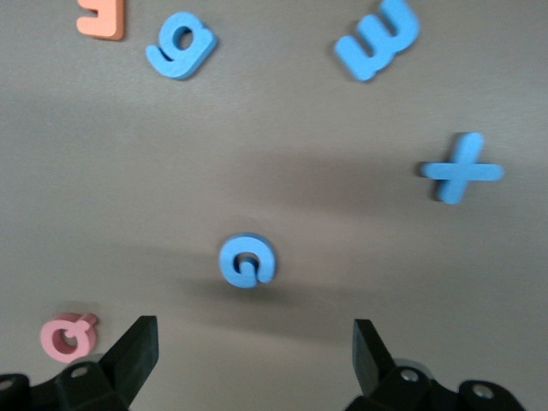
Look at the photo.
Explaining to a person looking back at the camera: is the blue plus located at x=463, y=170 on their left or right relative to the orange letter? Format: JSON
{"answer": "left"}
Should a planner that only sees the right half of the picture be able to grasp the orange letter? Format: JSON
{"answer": "no"}
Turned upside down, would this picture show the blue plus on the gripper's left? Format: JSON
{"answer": "yes"}
